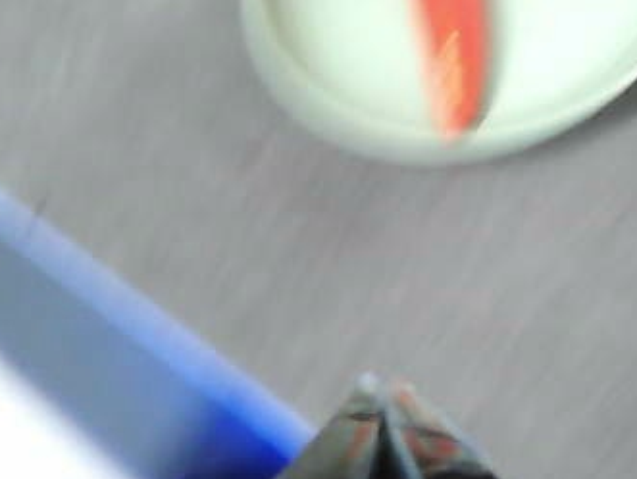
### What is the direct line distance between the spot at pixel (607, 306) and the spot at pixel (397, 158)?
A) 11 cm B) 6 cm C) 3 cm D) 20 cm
A

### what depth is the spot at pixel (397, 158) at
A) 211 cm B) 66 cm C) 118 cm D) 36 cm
D

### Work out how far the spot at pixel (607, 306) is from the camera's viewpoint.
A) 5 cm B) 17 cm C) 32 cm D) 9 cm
C

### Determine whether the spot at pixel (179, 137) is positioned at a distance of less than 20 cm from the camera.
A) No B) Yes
A

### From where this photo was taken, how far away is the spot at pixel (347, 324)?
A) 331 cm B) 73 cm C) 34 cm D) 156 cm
C

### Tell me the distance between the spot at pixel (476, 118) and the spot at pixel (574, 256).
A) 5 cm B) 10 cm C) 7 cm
C

